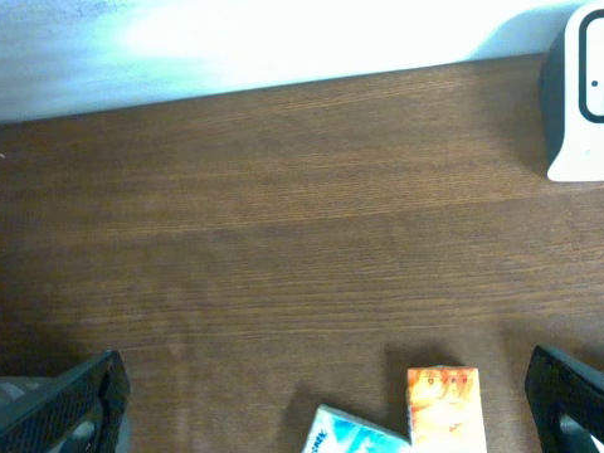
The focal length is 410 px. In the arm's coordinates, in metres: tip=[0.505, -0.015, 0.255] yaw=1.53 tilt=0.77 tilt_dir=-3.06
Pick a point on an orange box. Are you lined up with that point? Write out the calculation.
Orange box: at (447, 425)
Where the gripper would land, going straight down: (363, 361)
Gap right in the image ~ 0.062 m
Gap up in the image ~ -0.045 m
Image right, in the arm's axes = (cos(yaw), sin(yaw)) = (cos(1.53), sin(1.53)) = (0.041, 0.999)
Image up, in the arm's axes = (-sin(yaw), cos(yaw)) = (-0.999, 0.041)
Move = gap right * image right + gap up * image up = 0.062 * (0.041, 0.999) + (-0.045) * (-0.999, 0.041) = (0.047, 0.060) m
Target = tip + move = (0.505, -0.015) + (0.047, 0.060) = (0.552, 0.045) m
Distance to move = sqrt(0.047**2 + 0.060**2) = 0.076 m
Lined up (within 0.02 m)? 0.076 >= 0.02, so no
